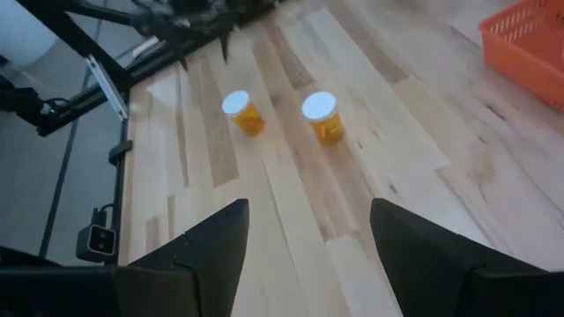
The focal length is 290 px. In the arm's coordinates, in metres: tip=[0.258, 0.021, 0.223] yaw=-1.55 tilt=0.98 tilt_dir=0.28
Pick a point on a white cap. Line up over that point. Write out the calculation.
White cap: pixel (320, 104)
Going straight down, the gripper lands at: (372, 294)
Error right in the picture ~ -0.026 m
Error up in the picture ~ 0.216 m
Picture right, in the arm's axes = (cos(yaw), sin(yaw)) = (cos(-1.55), sin(-1.55)) = (0.021, -1.000)
Picture up, in the arm's axes = (-sin(yaw), cos(yaw)) = (1.000, 0.021)
Move = error right * picture right + error up * picture up = -0.026 * (0.021, -1.000) + 0.216 * (1.000, 0.021) = (0.215, 0.031) m
Goal = tip + move = (0.258, 0.021) + (0.215, 0.031) = (0.473, 0.052) m
Length of the move = sqrt(0.215**2 + 0.031**2) = 0.217 m
Lined up before the move (within 0.02 m)? 0.217 >= 0.02, so no
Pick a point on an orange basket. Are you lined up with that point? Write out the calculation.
Orange basket: pixel (523, 30)
Going straight down, the gripper lands at: (372, 294)
Error right in the picture ~ 0.239 m
Error up in the picture ~ 0.298 m
Picture right, in the arm's axes = (cos(yaw), sin(yaw)) = (cos(-1.55), sin(-1.55)) = (0.021, -1.000)
Picture up, in the arm's axes = (-sin(yaw), cos(yaw)) = (1.000, 0.021)
Move = error right * picture right + error up * picture up = 0.239 * (0.021, -1.000) + 0.298 * (1.000, 0.021) = (0.303, -0.233) m
Goal = tip + move = (0.258, 0.021) + (0.303, -0.233) = (0.561, -0.212) m
Length of the move = sqrt(0.303**2 + (-0.233)**2) = 0.382 m
Lined up (within 0.02 m)? 0.382 >= 0.02, so no
